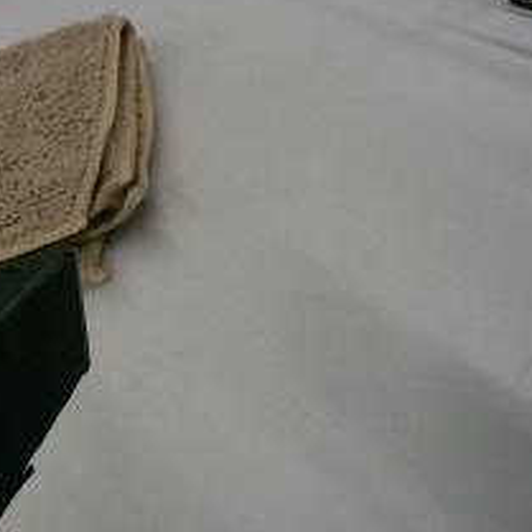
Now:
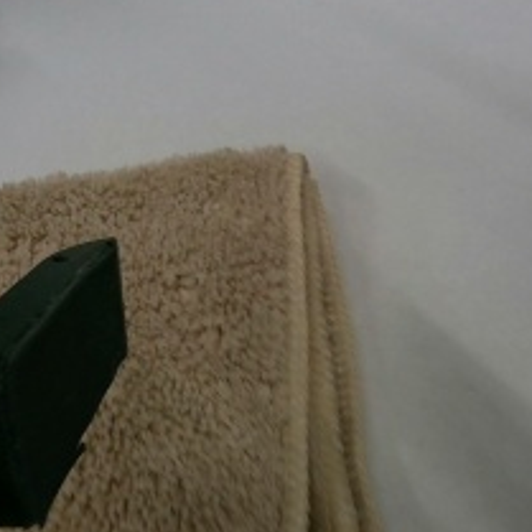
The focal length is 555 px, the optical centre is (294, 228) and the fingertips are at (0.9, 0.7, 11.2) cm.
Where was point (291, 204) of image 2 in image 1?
[113, 40]
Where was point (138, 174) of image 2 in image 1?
[21, 44]
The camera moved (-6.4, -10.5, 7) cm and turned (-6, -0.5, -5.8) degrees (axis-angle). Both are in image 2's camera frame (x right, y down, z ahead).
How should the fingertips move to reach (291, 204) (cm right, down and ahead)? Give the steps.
Same point in image 1: (113, 40)
Lens distortion: small
Without the rotation = (113, 40) rotated by (6, 0.5, 5.8) degrees = (134, -45)
Shift in y = -45 − 204 = -249 px
Pixels from centre = -45 − 228 = -273 px
Depth = (focal length × move down − pixels from centre × move ahead) ÷ shift = (555 × (-10.5) − (-273) × 7) ÷ (-249) = (-5827.5 − (-1911)) ÷ (-249) = -3916.5 ÷ (-249) = 15.7 cm
Right of the camera = (x − centre x) × depth ÷ focal length = (291 − 294) × 15.7 ÷ 555 = -0.1 cm
Down from the camera = (y − centre y) × depth ÷ focal length = (204 − 228) × 15.7 ÷ 555 = -0.7 cm
Offset = (right, down, depth) − fingertips = (-0.1, -0.7, 15.7) − (0.9, 0.7, 11.2) = (-1.0, -1.4, 4.5) cm
Would closing now pinch that exact spot? no
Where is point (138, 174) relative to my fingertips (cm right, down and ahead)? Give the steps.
Same point in image 1: (21, 44)
Lens distortion: small
Without the rotation = (21, 44) rotated by (6, 0.5, 5.8) degrees = (39, -50)
Shift in y = -50 − 174 = -224 px
Pixels from centre = -50 − 228 = -278 px
Depth = (focal length × move down − pixels from centre × move ahead) ÷ shift = (555 × (-10.5) − (-278) × 7) ÷ (-224) = (-5827.5 − (-1946)) ÷ (-224) = -3881.5 ÷ (-224) = 17.3 cm
Right of the camera = (x − centre x) × depth ÷ focal length = (138 − 294) × 17.3 ÷ 555 = -4.9 cm
Down from the camera = (y − centre y) × depth ÷ focal length = (174 − 228) × 17.3 ÷ 555 = -1.7 cm
Offset = (right, down, depth) − fingertips = (-4.9, -1.7, 17.3) − (0.9, 0.7, 11.2) = (-5.8, -2.4, 6.1) cm
Would closing now pinch that exact spot? no
